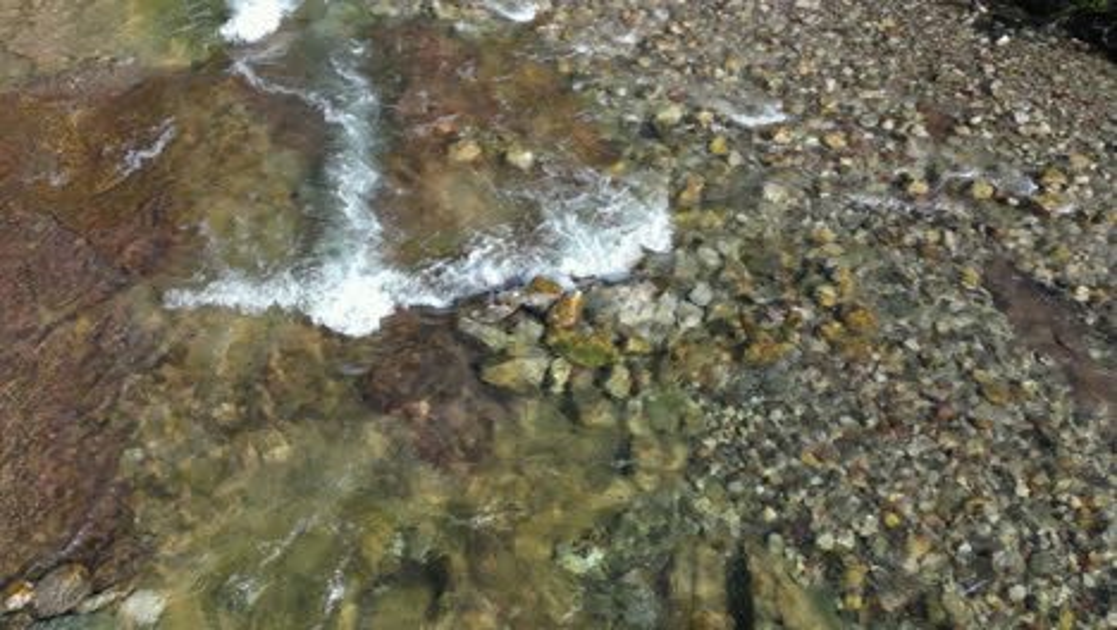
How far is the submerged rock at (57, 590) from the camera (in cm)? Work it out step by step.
Edges: (31, 605), (90, 576)
True span ~ 35.5 cm
Span in pixels = sqrt((90 - 31)**2 + (605 - 576)**2) = 66 px
Focal length ~ 940 px
Depth = focal length * true span / span in pixels = 940 * 35.5 / 66 = 505.6 cm
